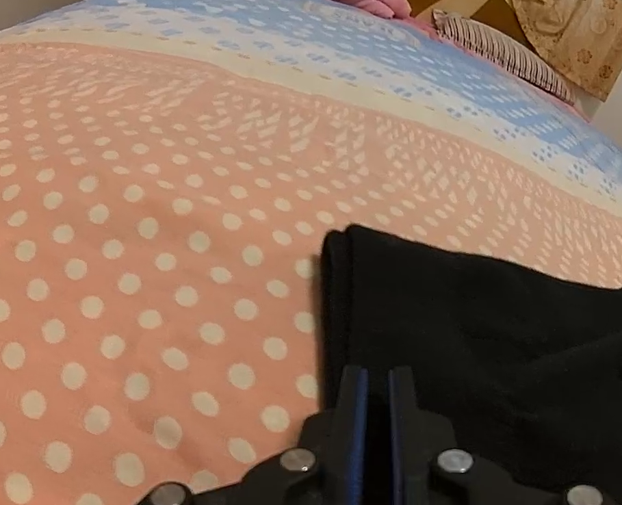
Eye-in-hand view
[INFO] the bed located at column 48, row 250 vs the spot at column 133, row 380 nearer camera: the spot at column 133, row 380
[INFO] the spot at column 50, row 295 vs the spot at column 607, row 106 nearer camera: the spot at column 50, row 295
[INFO] the spot at column 147, row 48 vs the spot at column 42, row 88 nearer camera: the spot at column 42, row 88
[INFO] the spot at column 53, row 204 vs the spot at column 297, row 406 nearer camera: the spot at column 297, row 406
[INFO] line length the bed located at column 48, row 250 to the spot at column 297, row 406: 4.5 in
[INFO] the spot at column 147, row 48 to the spot at column 53, row 204 straight line: 10.5 in
